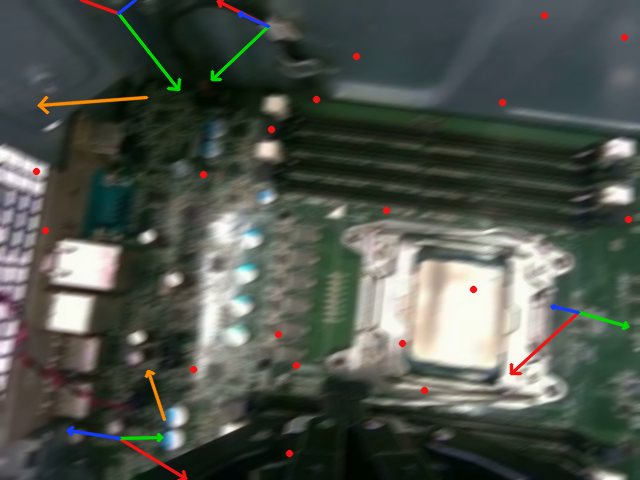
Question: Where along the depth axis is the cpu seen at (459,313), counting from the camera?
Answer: ~16.9 centimeters

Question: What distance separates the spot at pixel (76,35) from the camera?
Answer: ~11.5 centimeters

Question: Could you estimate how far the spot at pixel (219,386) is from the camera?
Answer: ~17.4 centimeters

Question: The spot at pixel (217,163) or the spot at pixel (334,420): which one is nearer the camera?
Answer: The spot at pixel (334,420)

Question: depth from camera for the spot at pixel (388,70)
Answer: ~16.8 centimeters

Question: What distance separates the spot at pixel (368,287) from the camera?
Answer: ~17.5 centimeters

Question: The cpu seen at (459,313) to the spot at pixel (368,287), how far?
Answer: ~4.0 centimeters

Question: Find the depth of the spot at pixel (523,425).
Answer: ~17.1 centimeters

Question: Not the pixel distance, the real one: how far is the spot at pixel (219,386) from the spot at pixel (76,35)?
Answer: ~13.9 centimeters

